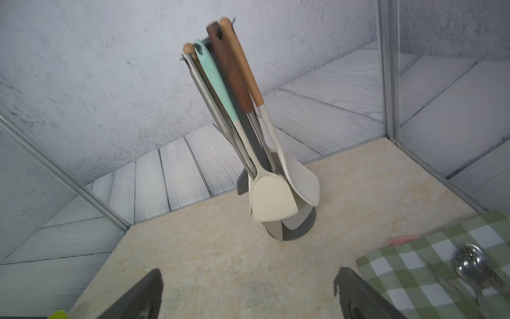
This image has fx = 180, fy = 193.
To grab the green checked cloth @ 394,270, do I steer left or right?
right
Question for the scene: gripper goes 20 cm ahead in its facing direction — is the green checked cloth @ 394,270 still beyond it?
nope
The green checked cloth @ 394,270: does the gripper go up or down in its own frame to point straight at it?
down
